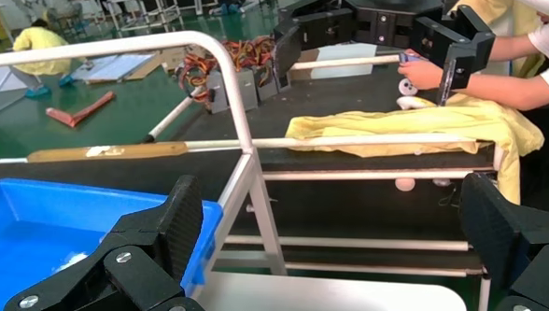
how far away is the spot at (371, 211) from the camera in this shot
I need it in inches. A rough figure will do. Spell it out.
Fifty-nine inches
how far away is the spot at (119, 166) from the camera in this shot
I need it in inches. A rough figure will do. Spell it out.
Thirty-three inches
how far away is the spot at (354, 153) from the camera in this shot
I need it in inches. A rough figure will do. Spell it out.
Forty-five inches
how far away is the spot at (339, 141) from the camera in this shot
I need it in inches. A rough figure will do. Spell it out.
Forty-five inches
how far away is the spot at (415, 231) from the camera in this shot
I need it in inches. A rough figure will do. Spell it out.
Fifty-four inches
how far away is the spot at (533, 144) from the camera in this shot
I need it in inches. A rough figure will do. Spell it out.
Forty-one inches
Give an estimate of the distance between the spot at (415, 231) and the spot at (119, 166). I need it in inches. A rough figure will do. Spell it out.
Thirty-nine inches
